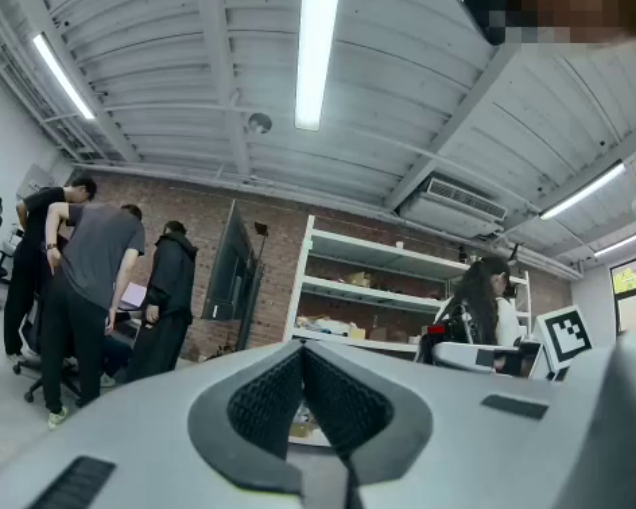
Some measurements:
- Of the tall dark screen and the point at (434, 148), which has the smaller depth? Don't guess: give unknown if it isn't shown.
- It's the tall dark screen.
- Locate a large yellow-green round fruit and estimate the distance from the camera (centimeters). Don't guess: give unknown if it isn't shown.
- unknown
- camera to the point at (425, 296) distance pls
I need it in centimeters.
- That's 244 cm.
